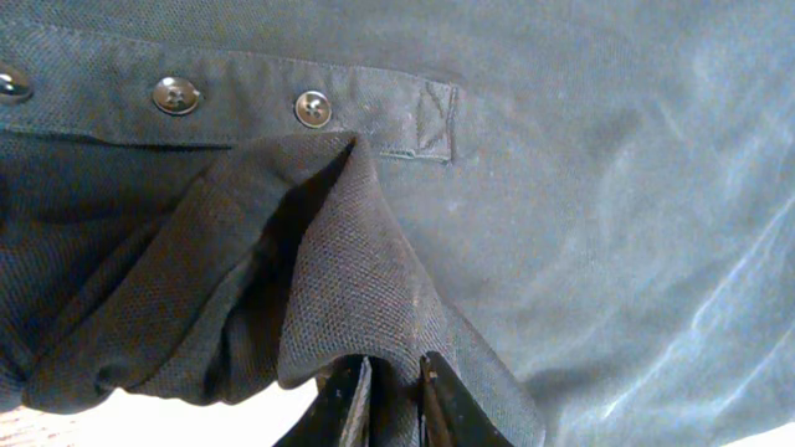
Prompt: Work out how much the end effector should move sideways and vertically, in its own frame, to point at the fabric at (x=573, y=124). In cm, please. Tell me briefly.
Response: Go 7.9 centimeters right and 3.3 centimeters up.

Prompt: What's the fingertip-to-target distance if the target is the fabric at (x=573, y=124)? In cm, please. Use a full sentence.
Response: The fabric at (x=573, y=124) is located 14.2 centimeters from the end effector's fingertips.

